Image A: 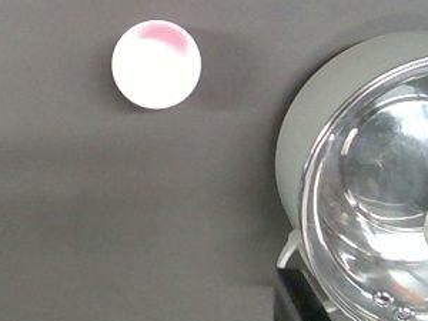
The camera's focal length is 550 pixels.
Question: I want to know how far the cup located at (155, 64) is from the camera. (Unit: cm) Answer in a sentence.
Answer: Measured from the camera, the cup located at (155, 64) is 49.6 cm away.

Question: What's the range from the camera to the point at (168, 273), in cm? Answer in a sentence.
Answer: The point at (168, 273) lies at roughly 62.2 cm from the camera.

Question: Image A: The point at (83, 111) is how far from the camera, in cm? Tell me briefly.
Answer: The depth of the point at (83, 111) is 56.0 cm.

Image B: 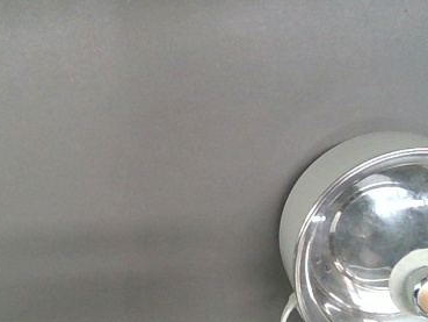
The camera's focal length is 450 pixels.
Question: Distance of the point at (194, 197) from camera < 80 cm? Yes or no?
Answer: yes

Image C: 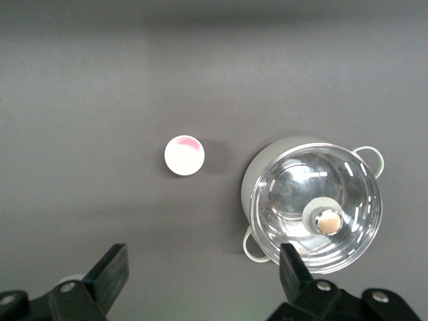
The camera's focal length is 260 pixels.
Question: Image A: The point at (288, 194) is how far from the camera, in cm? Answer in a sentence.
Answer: From where the picture was taken, the point at (288, 194) is about 51.3 cm away.

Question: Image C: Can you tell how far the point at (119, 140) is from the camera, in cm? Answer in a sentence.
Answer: The distance from the camera to the point at (119, 140) is 57.0 cm.

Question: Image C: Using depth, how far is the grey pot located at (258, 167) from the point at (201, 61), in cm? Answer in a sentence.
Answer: The distance of the grey pot located at (258, 167) from the point at (201, 61) is about 25.4 cm.

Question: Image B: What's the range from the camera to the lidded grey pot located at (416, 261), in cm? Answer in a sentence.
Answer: Relative to the camera, the lidded grey pot located at (416, 261) sits at a depth of 41.4 cm.

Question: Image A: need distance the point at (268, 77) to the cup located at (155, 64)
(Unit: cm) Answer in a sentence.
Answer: The actual distance between the point at (268, 77) and the cup located at (155, 64) is close to 12.4 cm.

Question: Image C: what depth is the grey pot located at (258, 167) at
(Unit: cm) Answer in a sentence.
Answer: The camera sees the grey pot located at (258, 167) at a depth of 51.0 cm.

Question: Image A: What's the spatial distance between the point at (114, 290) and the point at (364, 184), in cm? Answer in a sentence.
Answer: In the real scene, the point at (114, 290) and the point at (364, 184) are separated by 29.0 cm, point to point.

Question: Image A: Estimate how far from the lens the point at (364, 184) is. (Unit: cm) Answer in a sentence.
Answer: The distance between the camera and the point at (364, 184) comes out to 56.0 cm.

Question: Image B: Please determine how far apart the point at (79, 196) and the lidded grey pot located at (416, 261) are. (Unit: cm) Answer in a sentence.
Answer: Taking depth into account, the point at (79, 196) and the lidded grey pot located at (416, 261) are 40.5 cm apart.

